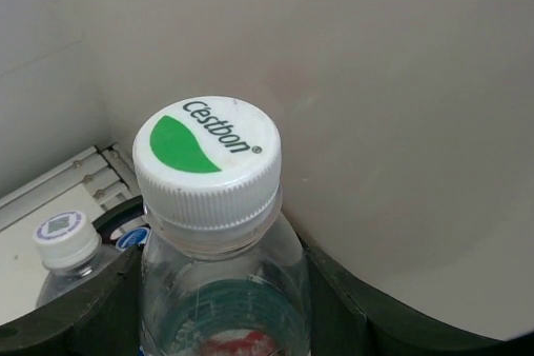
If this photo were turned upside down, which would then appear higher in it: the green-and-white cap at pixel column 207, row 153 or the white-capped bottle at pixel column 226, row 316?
the white-capped bottle
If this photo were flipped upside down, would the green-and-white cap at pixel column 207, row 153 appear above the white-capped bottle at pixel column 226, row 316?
no
